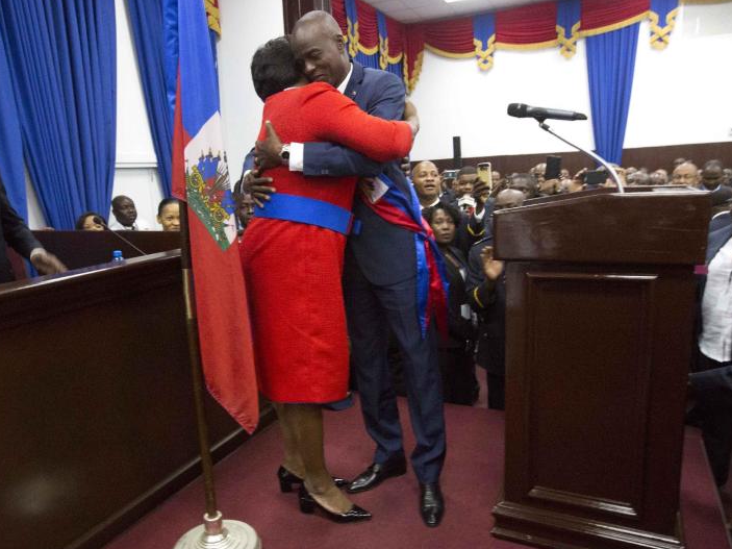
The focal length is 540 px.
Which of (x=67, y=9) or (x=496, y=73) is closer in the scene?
(x=67, y=9)

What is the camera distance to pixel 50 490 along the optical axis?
132cm

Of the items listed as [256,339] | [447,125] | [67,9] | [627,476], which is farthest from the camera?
[447,125]

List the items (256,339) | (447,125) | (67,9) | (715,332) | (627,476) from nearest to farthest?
(627,476)
(256,339)
(715,332)
(67,9)
(447,125)

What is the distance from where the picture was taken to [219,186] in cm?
135

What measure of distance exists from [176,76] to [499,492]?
1.45 metres

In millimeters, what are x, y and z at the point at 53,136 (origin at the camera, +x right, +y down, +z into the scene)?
(-2046, -896, 3498)

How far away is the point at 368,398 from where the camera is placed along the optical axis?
1639 millimetres

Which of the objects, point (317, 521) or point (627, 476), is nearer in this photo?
point (627, 476)

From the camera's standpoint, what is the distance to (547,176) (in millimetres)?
3967

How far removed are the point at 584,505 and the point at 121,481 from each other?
1.25 m

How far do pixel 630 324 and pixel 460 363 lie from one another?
1.24 meters

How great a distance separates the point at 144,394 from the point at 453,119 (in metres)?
8.45

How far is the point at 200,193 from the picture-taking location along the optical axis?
4.38 ft

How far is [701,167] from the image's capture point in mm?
7866

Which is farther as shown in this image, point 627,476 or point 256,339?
point 256,339

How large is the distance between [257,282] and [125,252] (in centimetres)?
173

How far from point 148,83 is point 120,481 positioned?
357 cm

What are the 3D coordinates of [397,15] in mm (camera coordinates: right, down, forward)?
(473, -3992, 8428)

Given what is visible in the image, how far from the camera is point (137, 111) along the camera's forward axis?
4.27 m

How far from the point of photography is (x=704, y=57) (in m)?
7.72

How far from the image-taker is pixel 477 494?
1587 mm

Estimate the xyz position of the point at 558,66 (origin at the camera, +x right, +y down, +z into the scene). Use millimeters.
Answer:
(2949, -3189, 8417)
